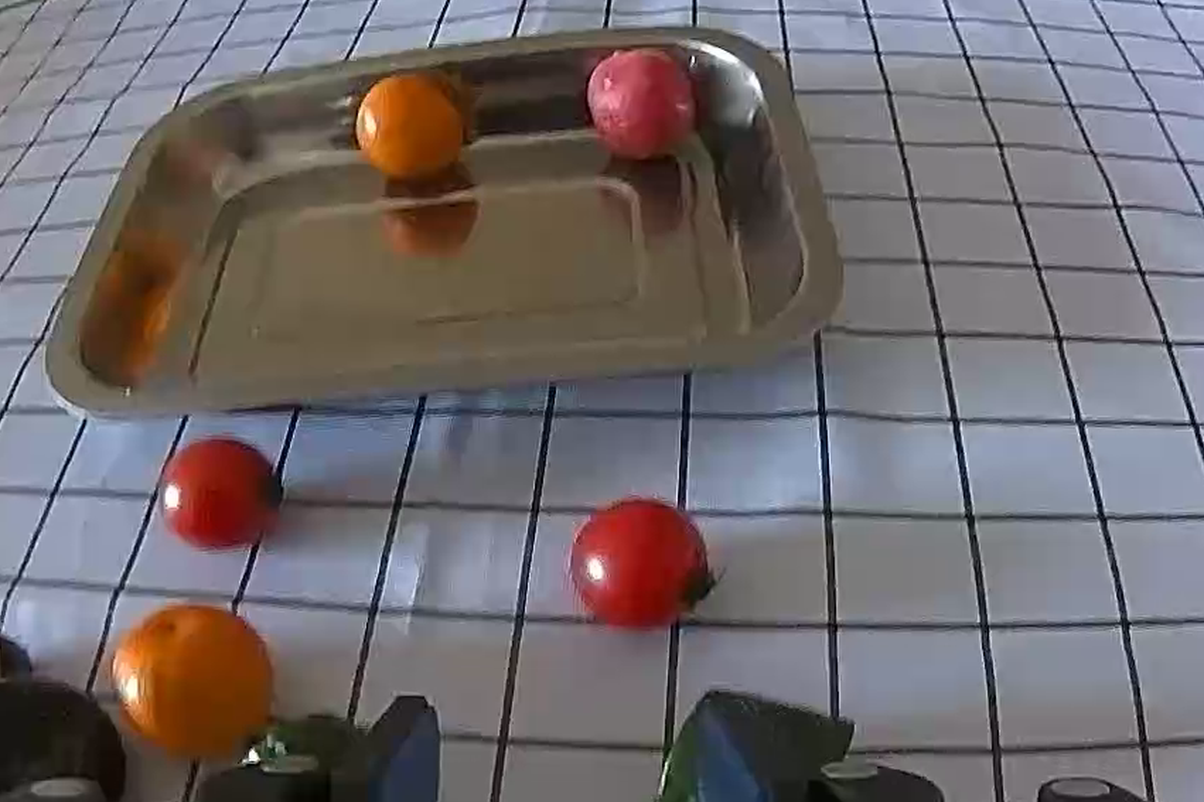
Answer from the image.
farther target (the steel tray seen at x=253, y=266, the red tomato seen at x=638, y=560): The steel tray.
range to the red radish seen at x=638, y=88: 37.0 centimeters.
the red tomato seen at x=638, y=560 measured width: 3.3 centimeters.
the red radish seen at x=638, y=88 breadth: 4.0 centimeters.
